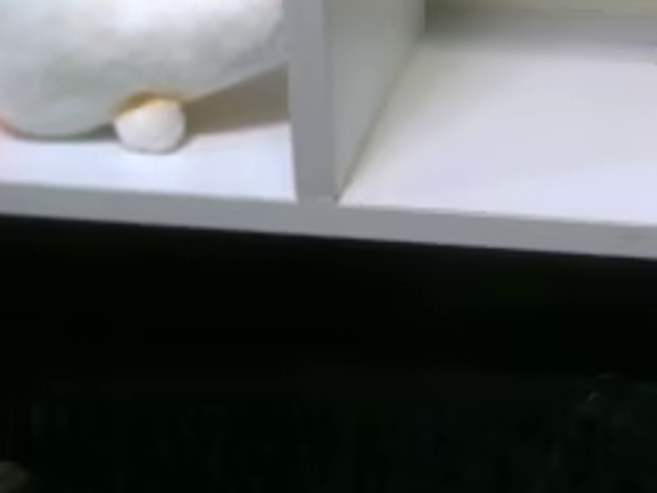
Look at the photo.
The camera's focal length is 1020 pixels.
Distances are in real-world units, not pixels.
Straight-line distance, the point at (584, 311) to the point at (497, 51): eleven centimetres.
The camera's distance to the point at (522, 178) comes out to thirty-two centimetres.
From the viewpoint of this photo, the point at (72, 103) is thirty-four centimetres away.
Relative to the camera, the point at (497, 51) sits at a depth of forty-one centimetres.
